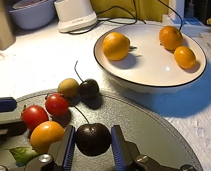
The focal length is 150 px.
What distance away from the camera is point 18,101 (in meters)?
0.200

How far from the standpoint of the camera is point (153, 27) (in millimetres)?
279

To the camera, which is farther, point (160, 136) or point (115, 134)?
point (160, 136)

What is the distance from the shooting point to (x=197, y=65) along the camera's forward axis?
20.4cm

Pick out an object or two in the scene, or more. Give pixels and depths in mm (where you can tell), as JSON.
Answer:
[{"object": "round grey board", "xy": [157, 125], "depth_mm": 159}, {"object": "white plate", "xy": [150, 82]}, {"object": "dark cherry", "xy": [93, 142], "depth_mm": 105}]

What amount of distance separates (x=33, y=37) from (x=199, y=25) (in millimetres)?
410

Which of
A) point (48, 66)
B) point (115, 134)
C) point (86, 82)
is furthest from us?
point (48, 66)

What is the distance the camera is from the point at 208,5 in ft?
0.824

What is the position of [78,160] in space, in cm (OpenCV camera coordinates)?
(-2.6, 7.4, 13.8)

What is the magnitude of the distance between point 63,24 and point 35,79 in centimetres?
19.5

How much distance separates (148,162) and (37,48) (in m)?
0.319

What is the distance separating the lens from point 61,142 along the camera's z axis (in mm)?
93

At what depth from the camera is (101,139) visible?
0.107 metres

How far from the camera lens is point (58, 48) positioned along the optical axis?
0.301 m

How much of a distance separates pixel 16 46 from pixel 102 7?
0.827 ft

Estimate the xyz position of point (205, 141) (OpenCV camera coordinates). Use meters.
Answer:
(0.114, 0.061, 0.138)

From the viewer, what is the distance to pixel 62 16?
1.193ft
